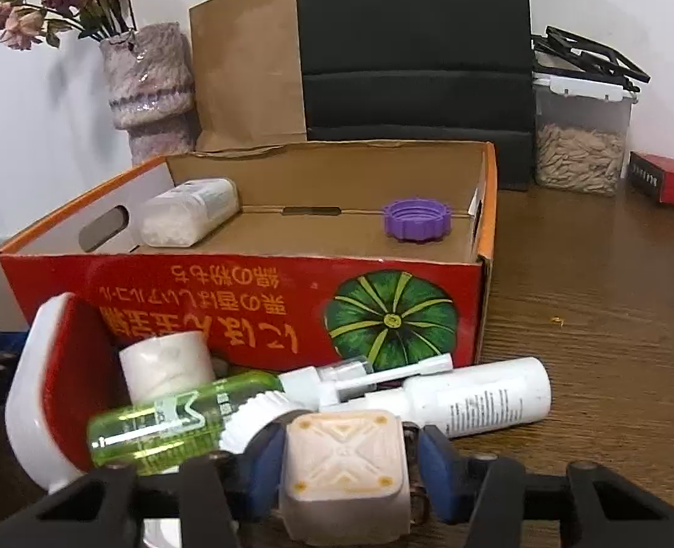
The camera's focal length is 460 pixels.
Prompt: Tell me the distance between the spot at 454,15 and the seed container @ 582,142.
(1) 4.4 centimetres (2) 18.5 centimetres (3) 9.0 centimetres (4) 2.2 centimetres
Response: 2

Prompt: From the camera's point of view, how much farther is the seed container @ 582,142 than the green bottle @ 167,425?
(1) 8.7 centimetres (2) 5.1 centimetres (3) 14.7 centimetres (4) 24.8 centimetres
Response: 4

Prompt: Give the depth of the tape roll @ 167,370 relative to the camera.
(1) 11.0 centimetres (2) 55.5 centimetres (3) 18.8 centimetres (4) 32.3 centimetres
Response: 3

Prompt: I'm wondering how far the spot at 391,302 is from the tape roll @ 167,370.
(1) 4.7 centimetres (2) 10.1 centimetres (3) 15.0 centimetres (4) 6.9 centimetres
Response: 2

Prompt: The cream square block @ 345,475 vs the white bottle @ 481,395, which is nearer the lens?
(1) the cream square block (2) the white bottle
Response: 1

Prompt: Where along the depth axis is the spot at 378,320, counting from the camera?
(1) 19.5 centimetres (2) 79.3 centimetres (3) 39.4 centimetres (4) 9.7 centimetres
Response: 1

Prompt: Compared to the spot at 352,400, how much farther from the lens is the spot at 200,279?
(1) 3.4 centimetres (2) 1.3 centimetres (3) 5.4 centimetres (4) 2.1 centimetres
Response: 1

